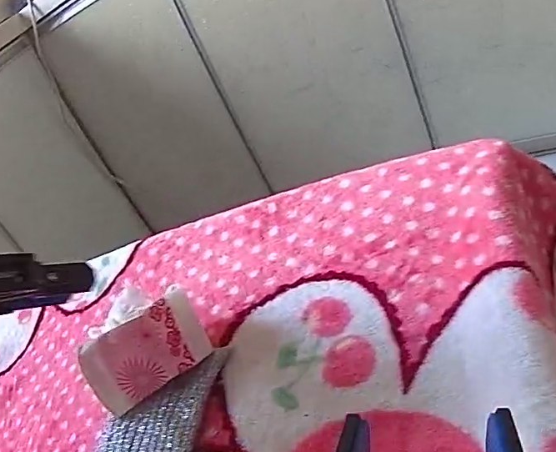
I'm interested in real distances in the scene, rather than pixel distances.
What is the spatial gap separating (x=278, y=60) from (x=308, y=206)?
0.740 metres

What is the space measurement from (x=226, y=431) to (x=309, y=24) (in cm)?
86.7

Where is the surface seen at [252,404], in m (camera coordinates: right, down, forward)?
(-0.017, 0.096, 0.270)

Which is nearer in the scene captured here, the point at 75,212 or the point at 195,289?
the point at 195,289

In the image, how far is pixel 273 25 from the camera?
0.980m

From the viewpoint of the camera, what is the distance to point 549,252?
1.048 ft

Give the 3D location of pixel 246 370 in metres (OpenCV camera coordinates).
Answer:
(-0.020, 0.082, 0.290)

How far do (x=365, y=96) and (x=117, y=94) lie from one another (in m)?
0.568

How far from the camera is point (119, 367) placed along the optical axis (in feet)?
0.935

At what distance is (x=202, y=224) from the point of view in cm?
40.9

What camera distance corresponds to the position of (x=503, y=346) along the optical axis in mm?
206

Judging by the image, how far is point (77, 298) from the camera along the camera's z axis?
44.3cm

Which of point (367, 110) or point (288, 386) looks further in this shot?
point (367, 110)

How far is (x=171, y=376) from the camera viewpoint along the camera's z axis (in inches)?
11.39

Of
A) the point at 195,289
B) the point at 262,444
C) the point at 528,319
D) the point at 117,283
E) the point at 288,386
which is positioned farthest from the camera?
the point at 117,283

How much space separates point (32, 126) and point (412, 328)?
3.496 ft

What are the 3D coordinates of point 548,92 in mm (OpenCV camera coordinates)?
(540, -295, 939)

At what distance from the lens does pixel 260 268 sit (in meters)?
0.352

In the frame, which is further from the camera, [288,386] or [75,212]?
[75,212]

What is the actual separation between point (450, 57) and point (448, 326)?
2.756 feet

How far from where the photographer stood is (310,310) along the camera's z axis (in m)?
0.301

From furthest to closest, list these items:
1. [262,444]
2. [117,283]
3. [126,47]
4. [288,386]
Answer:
[126,47]
[117,283]
[288,386]
[262,444]

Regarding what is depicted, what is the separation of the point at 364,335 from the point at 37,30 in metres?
1.129
